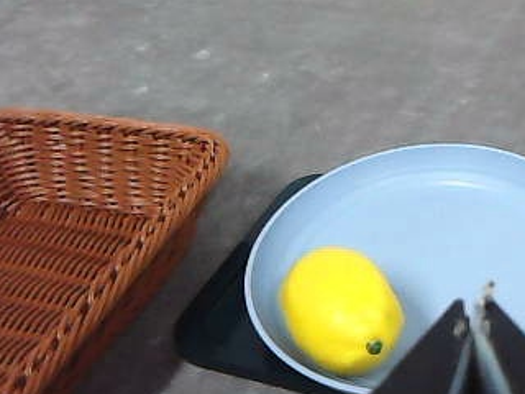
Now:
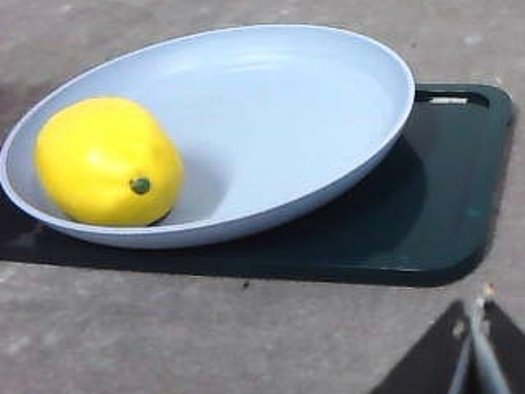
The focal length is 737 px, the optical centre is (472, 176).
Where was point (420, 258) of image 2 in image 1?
out of view
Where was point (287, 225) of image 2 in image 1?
hidden
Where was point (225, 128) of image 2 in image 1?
[423, 253]
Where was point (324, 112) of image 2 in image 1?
[512, 245]
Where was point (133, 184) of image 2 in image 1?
[369, 346]
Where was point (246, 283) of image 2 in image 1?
out of view
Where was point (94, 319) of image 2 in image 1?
out of view
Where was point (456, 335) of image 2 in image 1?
on the gripper
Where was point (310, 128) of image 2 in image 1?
[501, 264]
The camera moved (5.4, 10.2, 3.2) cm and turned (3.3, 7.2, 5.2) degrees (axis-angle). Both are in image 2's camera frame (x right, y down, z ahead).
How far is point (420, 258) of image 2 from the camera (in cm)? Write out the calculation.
Match in image 1: out of view, so can't triangulate
Depth by eye ≈ 30.9 cm
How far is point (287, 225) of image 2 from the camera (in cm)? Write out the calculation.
Match in image 1: hidden, so can't triangulate
Depth by eye ≈ 33.3 cm
